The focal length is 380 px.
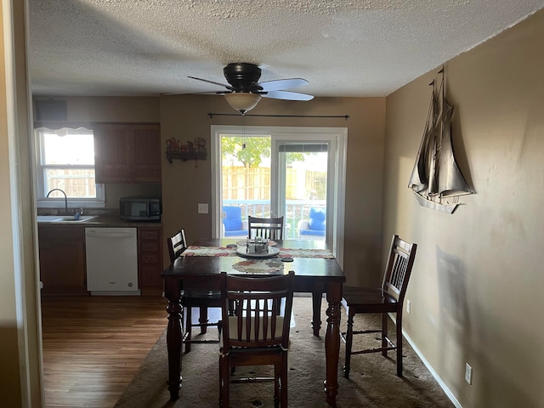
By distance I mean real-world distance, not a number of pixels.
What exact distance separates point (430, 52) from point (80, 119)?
13.0 feet

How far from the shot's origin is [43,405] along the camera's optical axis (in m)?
1.86

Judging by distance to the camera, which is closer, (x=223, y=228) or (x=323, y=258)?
(x=323, y=258)

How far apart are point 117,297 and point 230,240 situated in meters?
1.79

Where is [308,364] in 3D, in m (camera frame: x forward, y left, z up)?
(3.00, -0.28, -1.25)

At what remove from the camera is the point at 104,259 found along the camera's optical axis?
4379mm

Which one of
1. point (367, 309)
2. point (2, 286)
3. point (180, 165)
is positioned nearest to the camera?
point (2, 286)

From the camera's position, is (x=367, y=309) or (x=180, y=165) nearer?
(x=367, y=309)

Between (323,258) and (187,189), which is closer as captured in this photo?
(323,258)

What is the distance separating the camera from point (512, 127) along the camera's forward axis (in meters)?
1.96

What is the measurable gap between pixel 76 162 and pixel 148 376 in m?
3.19

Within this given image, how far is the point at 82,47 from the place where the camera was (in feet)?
8.37

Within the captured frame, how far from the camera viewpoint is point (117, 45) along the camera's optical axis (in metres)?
2.51

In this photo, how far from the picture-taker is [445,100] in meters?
2.70

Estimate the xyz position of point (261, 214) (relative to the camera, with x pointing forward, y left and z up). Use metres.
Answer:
(4.66, 0.13, -0.13)

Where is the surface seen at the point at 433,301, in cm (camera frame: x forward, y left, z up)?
(292, -123, -74)

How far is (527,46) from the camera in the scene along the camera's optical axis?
1867 millimetres

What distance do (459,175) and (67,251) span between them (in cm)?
408

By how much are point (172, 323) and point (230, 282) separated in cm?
70

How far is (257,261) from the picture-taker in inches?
111

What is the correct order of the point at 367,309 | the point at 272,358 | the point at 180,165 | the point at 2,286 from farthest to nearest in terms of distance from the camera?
the point at 180,165 → the point at 367,309 → the point at 272,358 → the point at 2,286

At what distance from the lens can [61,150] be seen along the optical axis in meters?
4.91

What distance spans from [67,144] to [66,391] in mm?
3266
